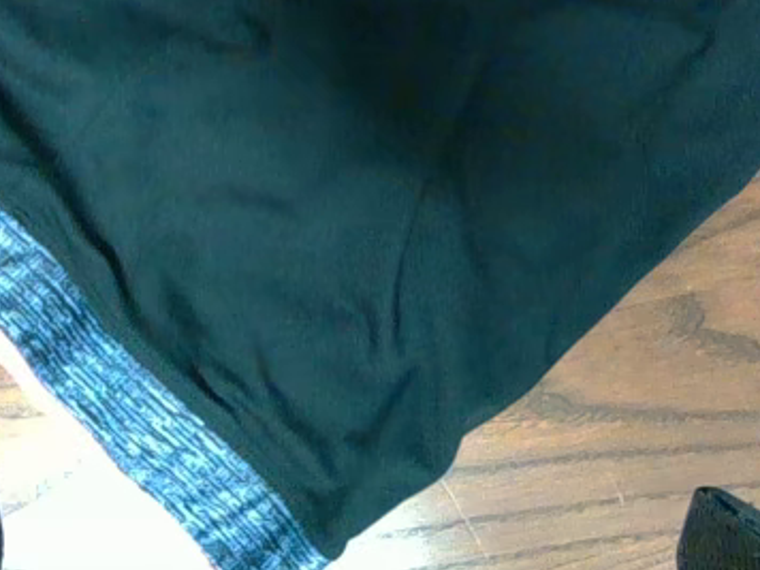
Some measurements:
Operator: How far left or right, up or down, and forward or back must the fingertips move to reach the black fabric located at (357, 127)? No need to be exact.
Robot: Right: 1 cm, up: 1 cm and forward: 21 cm
